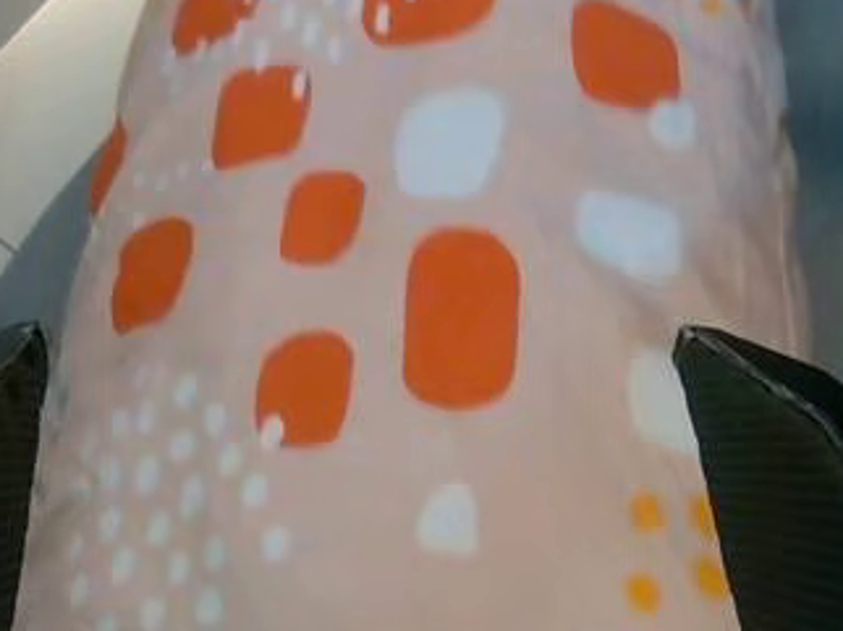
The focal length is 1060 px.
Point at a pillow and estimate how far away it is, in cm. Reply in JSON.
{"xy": [375, 593], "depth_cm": 32.2}
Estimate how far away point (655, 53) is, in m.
0.389
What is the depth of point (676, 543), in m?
0.303
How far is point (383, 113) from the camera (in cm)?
39.5
